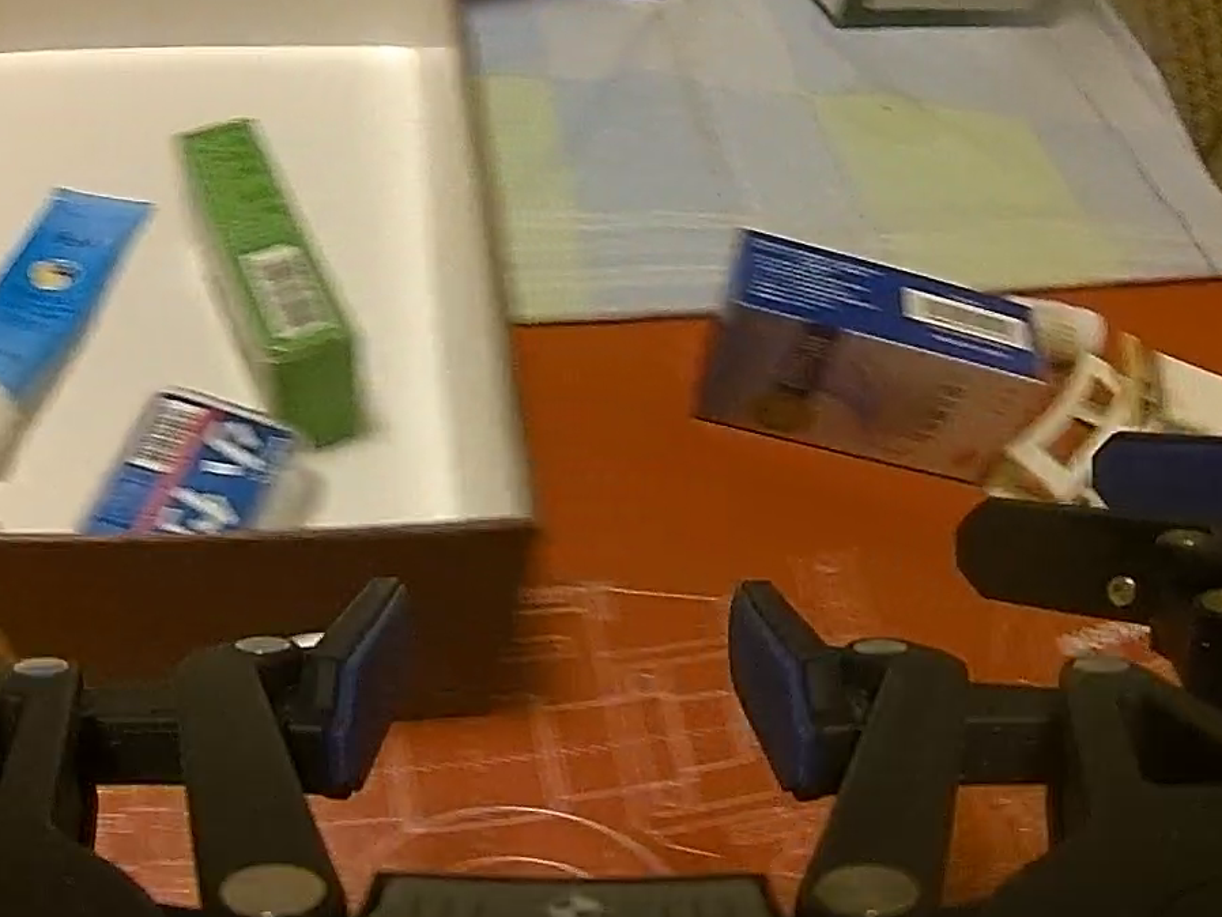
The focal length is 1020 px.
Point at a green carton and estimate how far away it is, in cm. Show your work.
Pixel: (279, 280)
Opposite edges: (228, 303), (321, 265)
Size in pixels = sqrt((321 - 228)**2 + (303 - 265)**2) = 100 px
Actual size ~ 3.4 cm
Depth = focal length * actual size / size in pixels = 1020 * 3.4 / 100 = 34.7 cm
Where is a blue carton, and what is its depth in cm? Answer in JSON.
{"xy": [870, 353], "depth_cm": 36.2}
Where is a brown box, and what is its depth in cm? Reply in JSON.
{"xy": [51, 587], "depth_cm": 20.2}
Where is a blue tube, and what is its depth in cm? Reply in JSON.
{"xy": [40, 319], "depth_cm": 35.2}
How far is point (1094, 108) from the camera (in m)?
0.626
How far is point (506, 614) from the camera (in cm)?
24.7
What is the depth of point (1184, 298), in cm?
52.1
